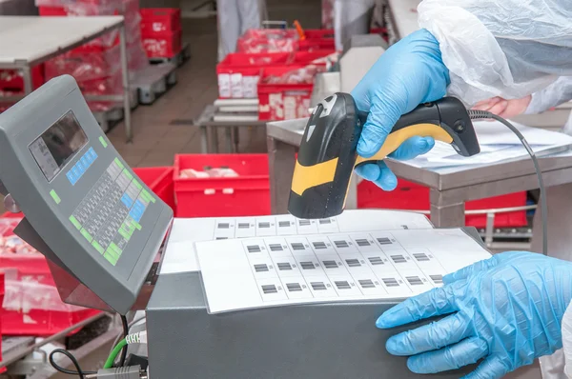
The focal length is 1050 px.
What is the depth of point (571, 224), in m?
1.50
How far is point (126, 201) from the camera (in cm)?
110.8
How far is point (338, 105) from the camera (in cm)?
103.6
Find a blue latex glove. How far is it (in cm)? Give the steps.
Location: (398, 98)
Edge pixels: (369, 178), (424, 29)
Span in the image = sqrt((424 - 369)^2 + (178 - 29)^2) = 159 px
True span ≈ 16.9 cm
Depth = focal length * true span / span in the image = 1050 * 16.9 / 159 = 111.6 cm
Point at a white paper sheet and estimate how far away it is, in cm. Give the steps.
Location: (331, 267)
Edge pixels: (202, 278), (488, 252)
Span in the image = sqrt((488 - 202)^2 + (278 - 252)^2) = 287 px
True span ≈ 28.5 cm
Depth = focal length * true span / span in the image = 1050 * 28.5 / 287 = 104.3 cm
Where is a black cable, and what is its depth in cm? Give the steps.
Location: (535, 161)
Edge pixels: (489, 111), (546, 254)
Span in the image = sqrt((546 - 489)^2 + (254 - 111)^2) = 154 px
True span ≈ 17.2 cm
Depth = focal length * true span / span in the image = 1050 * 17.2 / 154 = 117.3 cm
